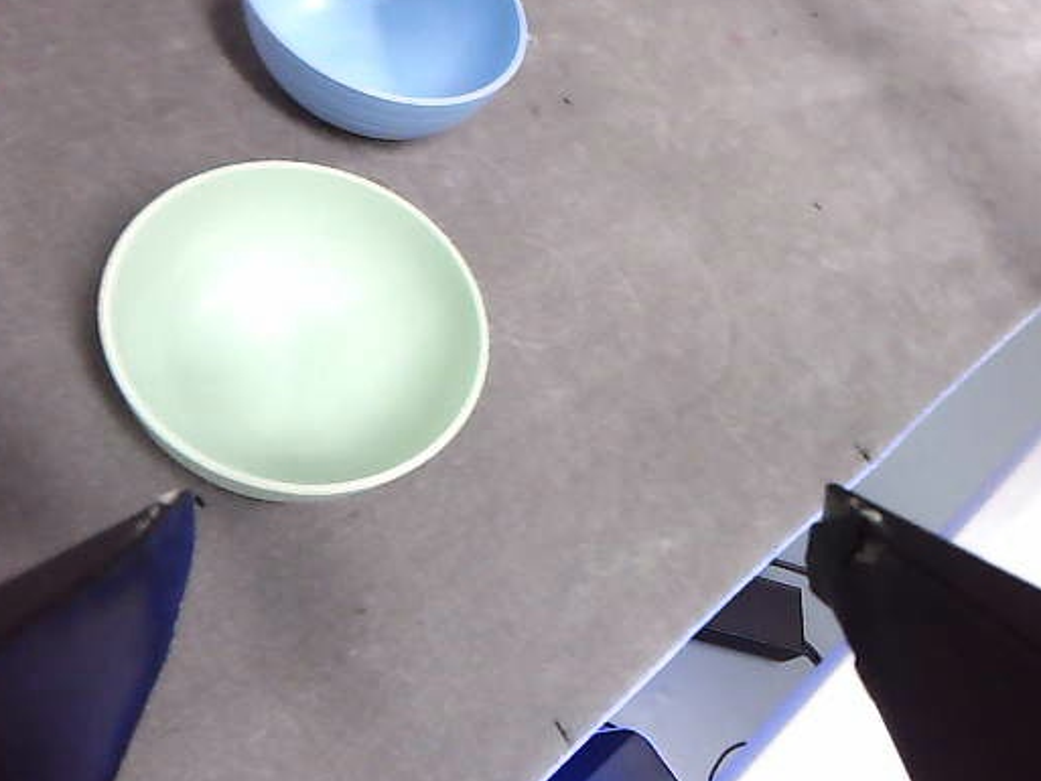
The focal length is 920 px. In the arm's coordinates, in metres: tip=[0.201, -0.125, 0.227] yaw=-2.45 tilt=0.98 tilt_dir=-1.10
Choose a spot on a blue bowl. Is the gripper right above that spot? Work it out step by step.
Blue bowl: at (382, 17)
Spot straight below the gripper: (301, 766)
Gap right in the image: about -0.005 m (measured parallel to the ground, though from here the point appears right of the landing spot)
Gap up in the image: about 0.356 m
Image right, in the arm's axes = (cos(yaw), sin(yaw)) = (cos(-2.45), sin(-2.45)) = (-0.770, -0.638)
Image up, in the arm's axes = (-sin(yaw), cos(yaw)) = (0.638, -0.770)
Move = gap right * image right + gap up * image up = -0.005 * (-0.770, -0.638) + 0.356 * (0.638, -0.770) = (0.231, -0.271) m
Target = tip + move = (0.201, -0.125) + (0.231, -0.271) = (0.432, -0.396) m
Distance to move = sqrt(0.231^2 + (-0.271)^2) = 0.356 m
Lined up (within 0.02 m)? 0.356 >= 0.02, so no
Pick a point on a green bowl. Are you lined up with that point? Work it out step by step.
Green bowl: at (293, 321)
Spot straight below the gripper: (301, 766)
Gap right in the image: about -0.026 m
Gap up in the image: about 0.163 m
Image right, in the arm's axes = (cos(yaw), sin(yaw)) = (cos(-2.45), sin(-2.45)) = (-0.770, -0.638)
Image up, in the arm's axes = (-sin(yaw), cos(yaw)) = (0.638, -0.770)
Move = gap right * image right + gap up * image up = -0.026 * (-0.770, -0.638) + 0.163 * (0.638, -0.770) = (0.124, -0.109) m
Target = tip + move = (0.201, -0.125) + (0.124, -0.109) = (0.325, -0.234) m
Distance to move = sqrt(0.124^2 + (-0.109)^2) = 0.165 m
Lined up (within 0.02 m)? 0.165 >= 0.02, so no
